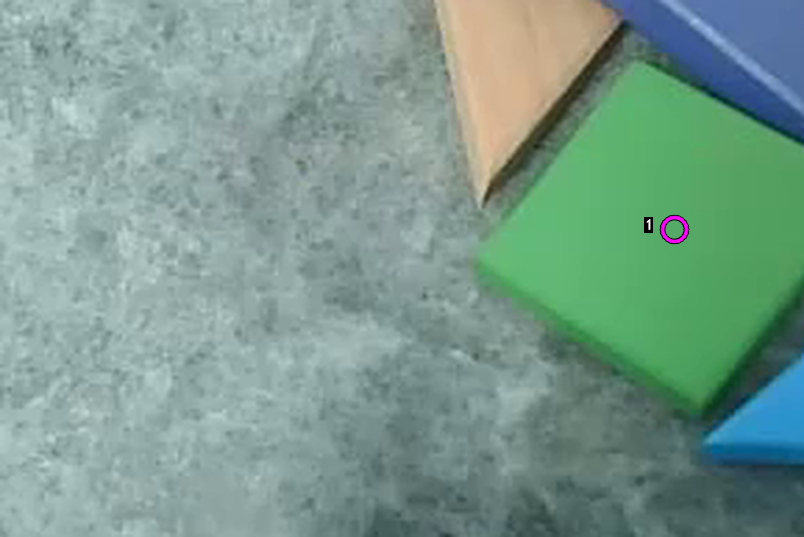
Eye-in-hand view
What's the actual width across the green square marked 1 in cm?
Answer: Maybe 3.3cm.
